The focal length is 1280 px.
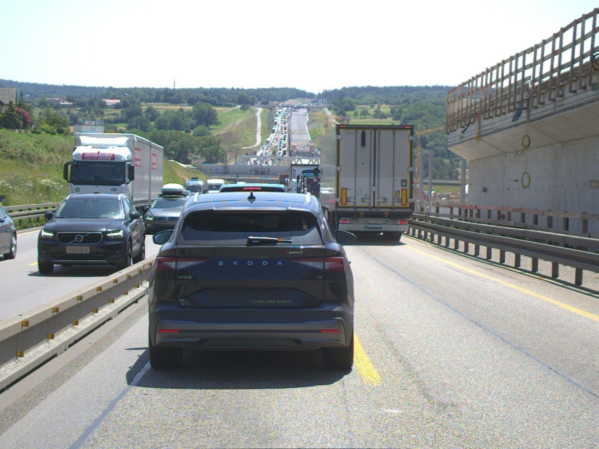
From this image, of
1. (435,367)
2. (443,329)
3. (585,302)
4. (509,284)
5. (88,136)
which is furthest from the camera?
(88,136)

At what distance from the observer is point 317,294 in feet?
34.4

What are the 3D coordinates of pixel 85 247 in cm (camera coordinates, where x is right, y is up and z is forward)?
(-440, -47, 2629)

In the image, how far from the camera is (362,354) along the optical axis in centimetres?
1286

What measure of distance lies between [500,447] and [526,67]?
36.9 metres

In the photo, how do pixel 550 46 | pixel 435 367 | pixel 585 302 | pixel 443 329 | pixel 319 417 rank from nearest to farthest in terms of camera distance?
pixel 319 417 → pixel 435 367 → pixel 443 329 → pixel 585 302 → pixel 550 46

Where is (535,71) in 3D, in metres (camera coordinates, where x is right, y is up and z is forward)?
(7.81, 5.04, 42.49)

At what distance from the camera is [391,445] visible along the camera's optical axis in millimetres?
8185

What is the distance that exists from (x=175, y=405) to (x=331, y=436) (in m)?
1.78

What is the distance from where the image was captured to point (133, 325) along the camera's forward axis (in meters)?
15.7

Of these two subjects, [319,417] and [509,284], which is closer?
[319,417]

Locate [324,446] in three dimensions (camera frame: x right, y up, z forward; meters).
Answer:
(0.16, -1.38, 8.03)

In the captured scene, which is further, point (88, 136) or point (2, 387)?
point (88, 136)

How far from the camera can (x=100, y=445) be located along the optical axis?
8.00 meters

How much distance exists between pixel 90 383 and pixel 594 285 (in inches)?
578

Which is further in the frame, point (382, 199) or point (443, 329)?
point (382, 199)

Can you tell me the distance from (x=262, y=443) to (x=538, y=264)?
23.0 meters

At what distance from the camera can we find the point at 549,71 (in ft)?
134

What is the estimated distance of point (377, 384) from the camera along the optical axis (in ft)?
35.1

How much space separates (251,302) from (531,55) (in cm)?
3514

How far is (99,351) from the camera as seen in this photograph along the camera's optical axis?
42.7ft

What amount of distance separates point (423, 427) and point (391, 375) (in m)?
2.52

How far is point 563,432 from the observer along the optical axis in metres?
8.63
